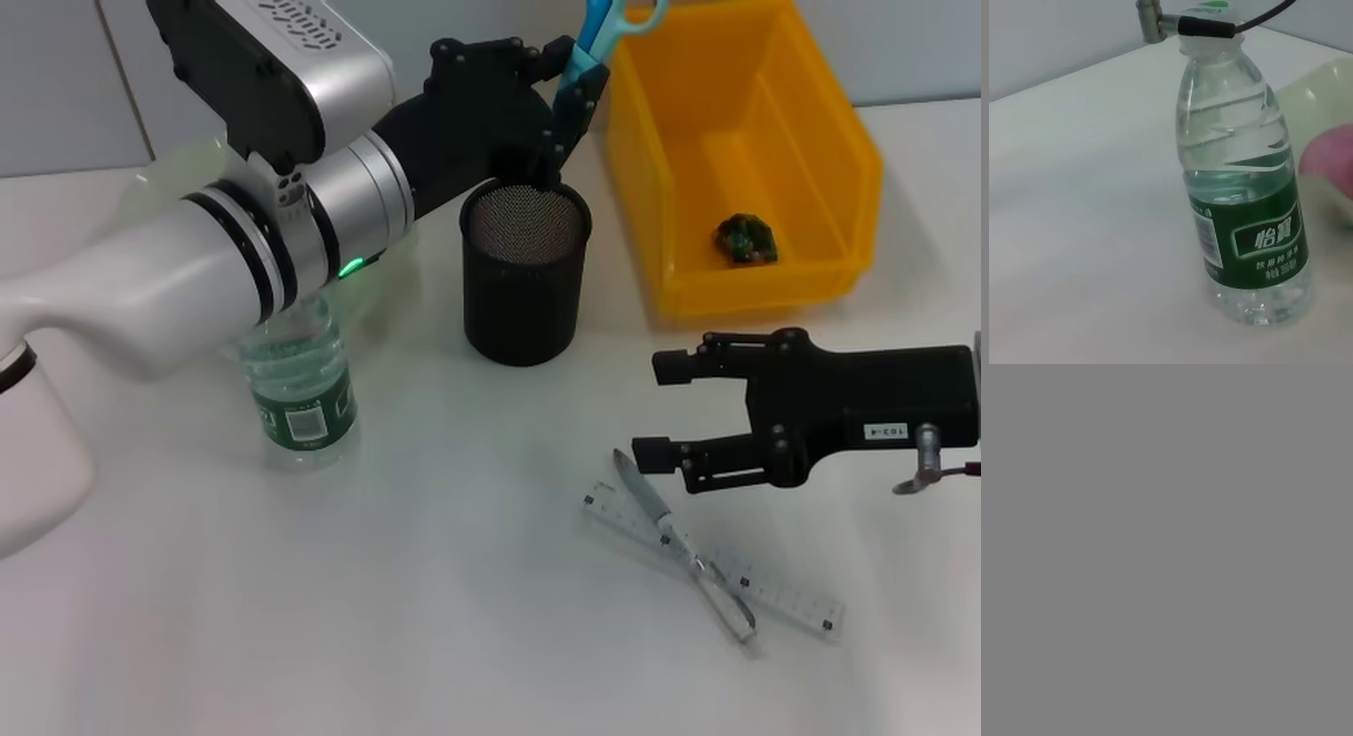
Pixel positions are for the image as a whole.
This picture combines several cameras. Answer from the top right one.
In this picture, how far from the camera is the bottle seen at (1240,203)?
Around 355 mm.
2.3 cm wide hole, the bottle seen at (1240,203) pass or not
nope
